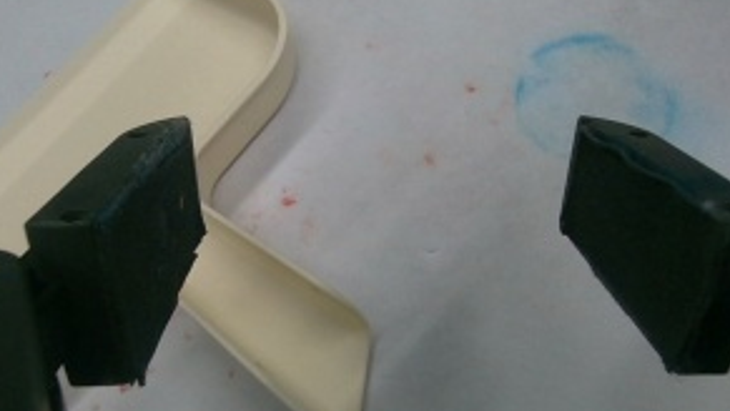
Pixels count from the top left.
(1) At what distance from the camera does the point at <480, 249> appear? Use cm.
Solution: Approx. 15.2 centimeters
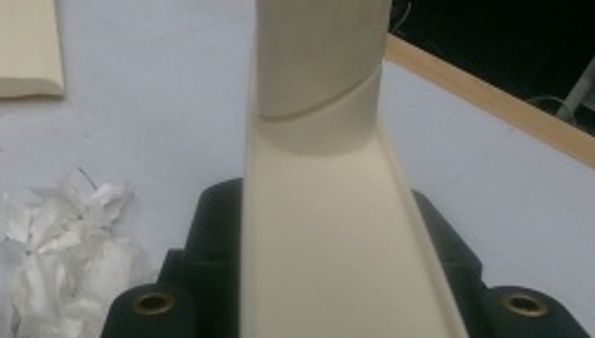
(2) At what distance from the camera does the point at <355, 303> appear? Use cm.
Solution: Approx. 7.4 centimeters
